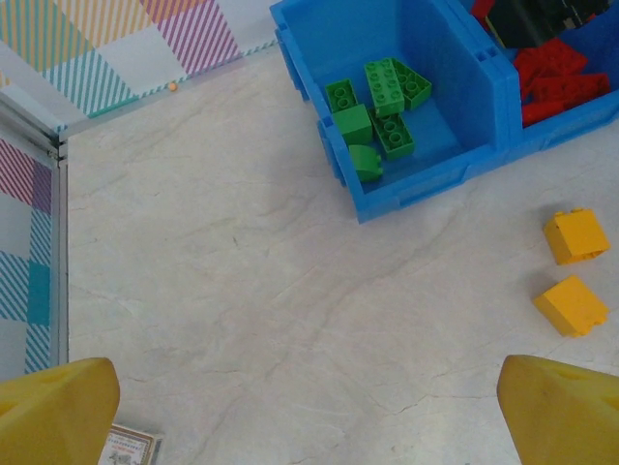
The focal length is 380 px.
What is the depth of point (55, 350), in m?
0.477
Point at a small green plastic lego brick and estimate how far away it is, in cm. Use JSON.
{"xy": [388, 96], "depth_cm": 40.7}
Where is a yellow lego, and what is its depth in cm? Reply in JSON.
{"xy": [574, 234], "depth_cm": 33.1}
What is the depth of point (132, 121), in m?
0.548
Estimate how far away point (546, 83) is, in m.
0.396
